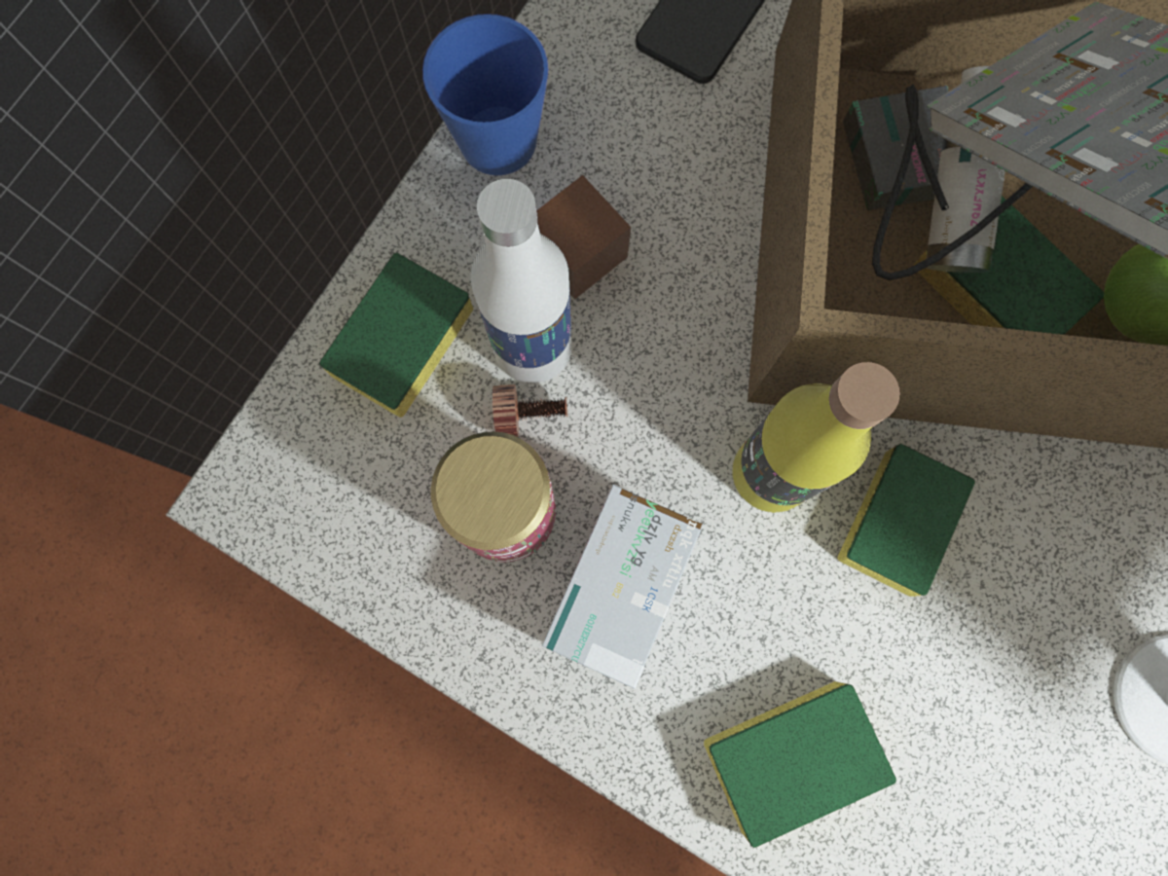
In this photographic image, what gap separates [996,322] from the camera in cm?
65.5

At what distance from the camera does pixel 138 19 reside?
692 millimetres

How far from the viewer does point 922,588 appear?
0.616 metres

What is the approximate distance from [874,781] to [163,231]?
0.768 m

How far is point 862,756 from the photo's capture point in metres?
0.588

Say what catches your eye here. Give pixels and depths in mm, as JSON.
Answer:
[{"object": "bolt", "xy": [519, 411], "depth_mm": 648}, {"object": "sponge", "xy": [1019, 283], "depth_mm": 653}]

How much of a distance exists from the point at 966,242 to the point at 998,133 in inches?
3.22

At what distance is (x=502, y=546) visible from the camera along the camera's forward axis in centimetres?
54.6

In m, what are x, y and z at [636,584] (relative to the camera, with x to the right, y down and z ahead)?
(0.033, 0.094, 0.575)

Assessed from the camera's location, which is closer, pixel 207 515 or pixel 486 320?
pixel 486 320

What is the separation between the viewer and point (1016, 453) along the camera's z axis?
0.666 m

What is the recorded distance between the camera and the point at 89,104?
2.270ft

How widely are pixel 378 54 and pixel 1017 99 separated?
716 mm

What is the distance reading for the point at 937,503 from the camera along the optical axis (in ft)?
2.060

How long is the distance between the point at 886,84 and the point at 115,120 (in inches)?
24.55

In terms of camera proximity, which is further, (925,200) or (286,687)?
(286,687)

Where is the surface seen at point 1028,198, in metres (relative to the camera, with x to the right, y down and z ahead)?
(0.349, -0.189, 0.705)

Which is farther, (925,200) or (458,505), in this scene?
(925,200)
